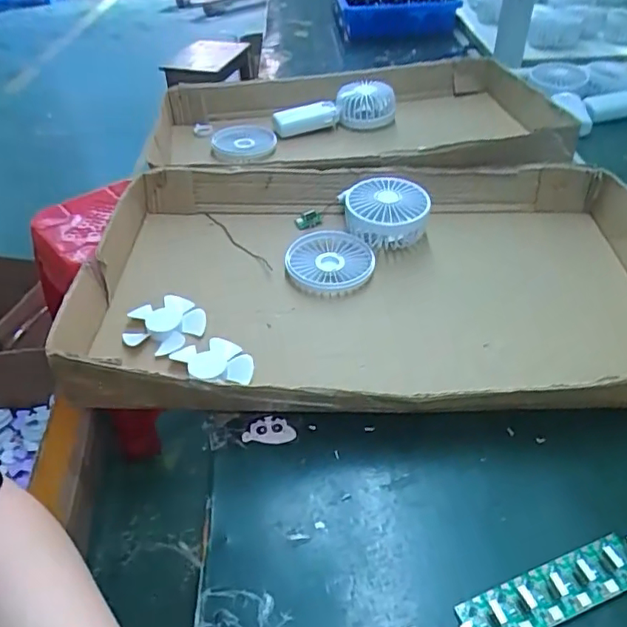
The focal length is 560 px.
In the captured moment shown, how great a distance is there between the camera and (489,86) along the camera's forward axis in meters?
0.872

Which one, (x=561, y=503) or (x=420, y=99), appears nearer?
(x=561, y=503)

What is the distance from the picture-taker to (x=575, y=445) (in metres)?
0.410

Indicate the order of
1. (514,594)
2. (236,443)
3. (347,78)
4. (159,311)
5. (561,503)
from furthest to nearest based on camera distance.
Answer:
(347,78), (159,311), (236,443), (561,503), (514,594)

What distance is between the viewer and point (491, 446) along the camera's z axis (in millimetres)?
413

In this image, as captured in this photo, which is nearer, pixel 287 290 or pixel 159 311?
pixel 159 311

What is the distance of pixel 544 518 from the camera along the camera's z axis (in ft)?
1.206

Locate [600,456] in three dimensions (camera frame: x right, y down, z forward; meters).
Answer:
(0.205, 0.102, 0.400)

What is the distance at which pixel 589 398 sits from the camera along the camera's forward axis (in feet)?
1.331

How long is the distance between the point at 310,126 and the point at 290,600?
65.7cm

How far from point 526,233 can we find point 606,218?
3.20 inches

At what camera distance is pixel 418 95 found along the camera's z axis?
34.38 inches

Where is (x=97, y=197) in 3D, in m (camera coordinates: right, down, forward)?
(-0.426, -0.230, 1.107)

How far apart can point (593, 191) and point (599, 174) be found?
1.9 cm

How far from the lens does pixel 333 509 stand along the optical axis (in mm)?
380

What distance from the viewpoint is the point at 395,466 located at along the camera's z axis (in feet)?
1.332

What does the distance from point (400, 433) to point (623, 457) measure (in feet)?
0.517

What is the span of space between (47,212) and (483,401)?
0.978m

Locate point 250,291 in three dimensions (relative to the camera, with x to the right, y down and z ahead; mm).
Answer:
(-65, -22, 576)

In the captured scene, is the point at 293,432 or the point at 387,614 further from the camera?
the point at 293,432

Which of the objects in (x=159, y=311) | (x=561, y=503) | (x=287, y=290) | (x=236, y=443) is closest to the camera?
(x=561, y=503)

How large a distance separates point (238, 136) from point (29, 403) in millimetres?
740

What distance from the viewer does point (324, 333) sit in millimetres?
635
